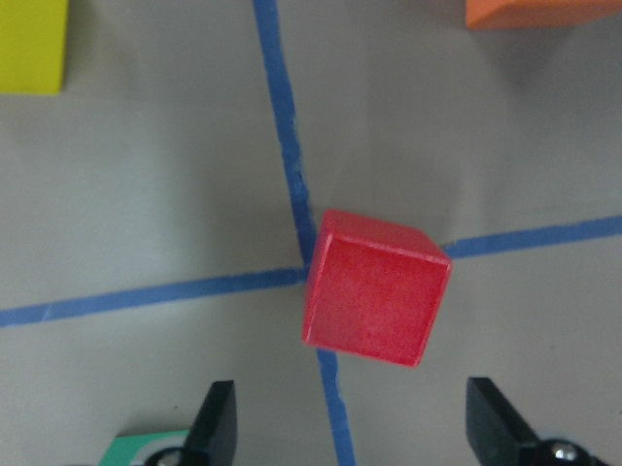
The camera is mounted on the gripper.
- shift to point the jaws at the red block: 1.3 cm to the right; 4.0 cm up
- fingers to the red block forward along the tool axis: 1.6 cm
